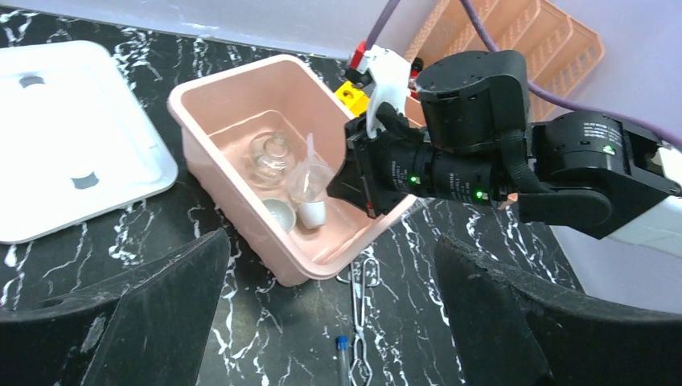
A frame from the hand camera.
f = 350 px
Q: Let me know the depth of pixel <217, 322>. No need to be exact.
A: 44 centimeters
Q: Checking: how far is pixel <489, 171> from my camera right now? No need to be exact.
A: 26 centimeters
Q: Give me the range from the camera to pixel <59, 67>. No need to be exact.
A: 51 centimeters
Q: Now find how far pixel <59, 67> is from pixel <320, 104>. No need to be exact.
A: 40 centimeters
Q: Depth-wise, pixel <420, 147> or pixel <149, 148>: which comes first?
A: pixel <420, 147>
